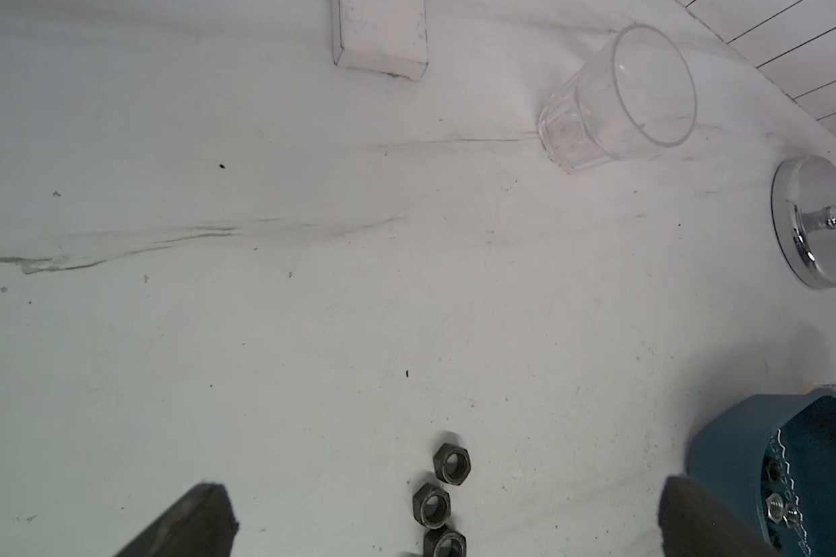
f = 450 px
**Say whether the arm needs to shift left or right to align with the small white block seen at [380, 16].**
left

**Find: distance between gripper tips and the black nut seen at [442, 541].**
8.5 inches

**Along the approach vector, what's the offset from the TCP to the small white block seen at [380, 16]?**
10.7 inches

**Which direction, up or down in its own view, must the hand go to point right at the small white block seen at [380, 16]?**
up

